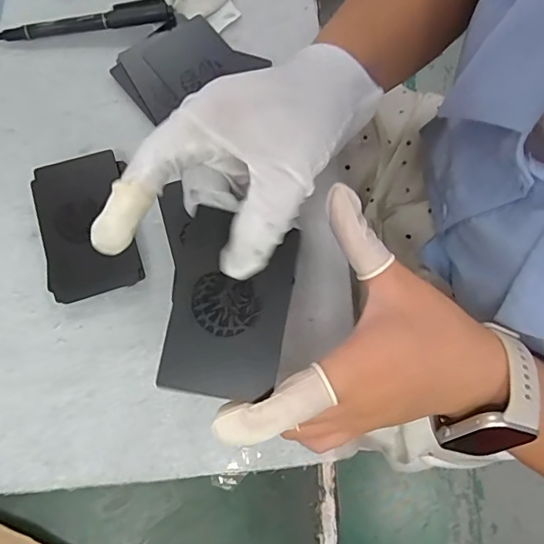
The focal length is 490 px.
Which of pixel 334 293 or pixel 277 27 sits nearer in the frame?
pixel 334 293

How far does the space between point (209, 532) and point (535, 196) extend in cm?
26.5

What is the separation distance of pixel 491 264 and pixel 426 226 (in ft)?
0.403

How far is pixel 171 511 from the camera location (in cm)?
29.4

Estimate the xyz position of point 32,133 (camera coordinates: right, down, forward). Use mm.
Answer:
(-168, -97, 344)

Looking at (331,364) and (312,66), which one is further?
(312,66)

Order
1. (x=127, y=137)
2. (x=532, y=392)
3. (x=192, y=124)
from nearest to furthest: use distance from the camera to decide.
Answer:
1. (x=192, y=124)
2. (x=532, y=392)
3. (x=127, y=137)

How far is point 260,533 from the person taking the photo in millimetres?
290

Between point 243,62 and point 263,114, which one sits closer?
point 263,114

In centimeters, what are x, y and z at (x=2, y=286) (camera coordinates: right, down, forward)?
(-17.6, 0.9, 32.1)

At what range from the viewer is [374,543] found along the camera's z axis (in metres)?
1.029

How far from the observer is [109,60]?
0.355 metres

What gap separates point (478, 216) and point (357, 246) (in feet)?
0.333

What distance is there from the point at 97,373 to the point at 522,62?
0.292 meters

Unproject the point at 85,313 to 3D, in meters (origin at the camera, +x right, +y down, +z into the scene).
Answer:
(-0.121, 0.027, 0.317)

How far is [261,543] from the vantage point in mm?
289

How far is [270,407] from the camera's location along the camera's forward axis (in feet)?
0.719

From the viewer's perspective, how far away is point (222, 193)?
9.16 inches

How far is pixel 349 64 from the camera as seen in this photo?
251mm

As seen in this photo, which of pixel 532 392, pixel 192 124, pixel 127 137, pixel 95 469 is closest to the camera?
pixel 192 124

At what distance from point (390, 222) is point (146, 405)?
0.807 ft

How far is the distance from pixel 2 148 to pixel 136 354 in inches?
6.90

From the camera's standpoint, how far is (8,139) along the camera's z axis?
1.126 ft
